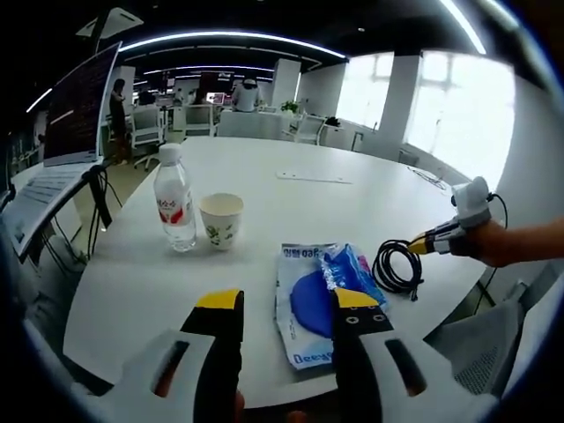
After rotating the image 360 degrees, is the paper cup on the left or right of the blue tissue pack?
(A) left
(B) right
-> (A) left
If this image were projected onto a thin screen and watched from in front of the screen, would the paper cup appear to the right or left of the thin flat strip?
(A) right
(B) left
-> (B) left
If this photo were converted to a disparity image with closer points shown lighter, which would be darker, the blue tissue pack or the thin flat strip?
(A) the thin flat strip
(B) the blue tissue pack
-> (A) the thin flat strip
